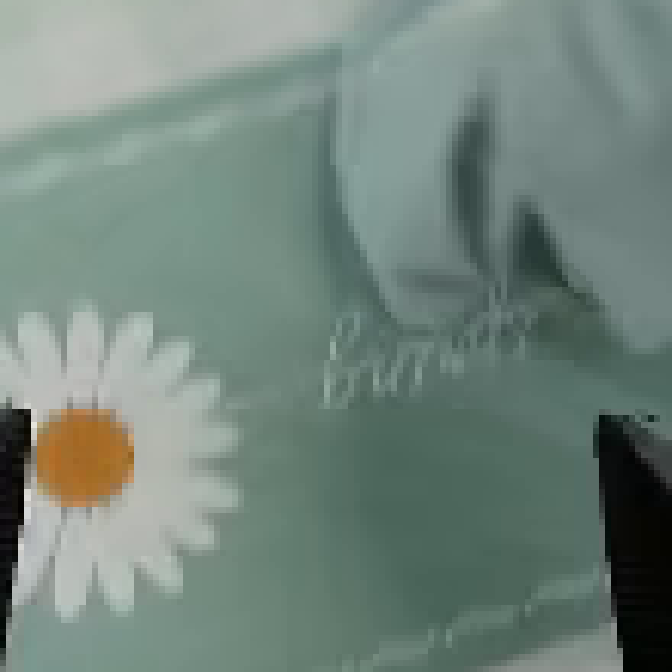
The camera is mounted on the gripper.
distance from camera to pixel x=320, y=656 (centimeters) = 56.3
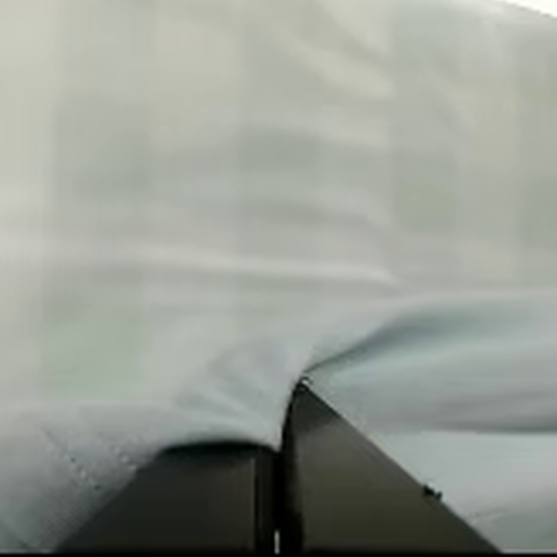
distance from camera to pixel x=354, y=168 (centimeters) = 37.2
